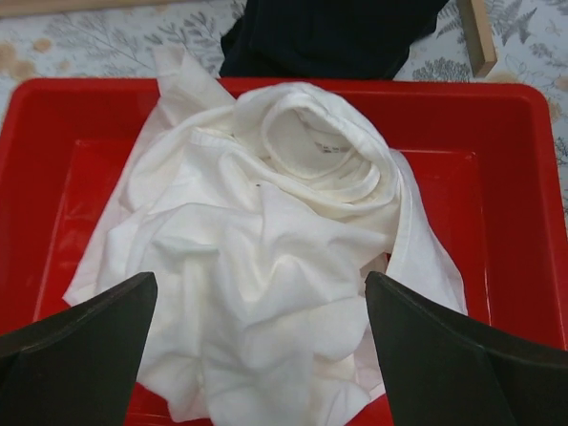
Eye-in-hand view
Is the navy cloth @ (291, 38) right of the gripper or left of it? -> I'm going with right.
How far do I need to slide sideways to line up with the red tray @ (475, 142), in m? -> Close to 0.191 meters right.
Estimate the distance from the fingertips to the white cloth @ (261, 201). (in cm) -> I estimate 9.7 centimeters.
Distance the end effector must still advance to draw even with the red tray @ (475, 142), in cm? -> 19.6 centimeters ahead.
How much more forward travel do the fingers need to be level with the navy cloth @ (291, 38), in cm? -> About 22.5 centimeters.
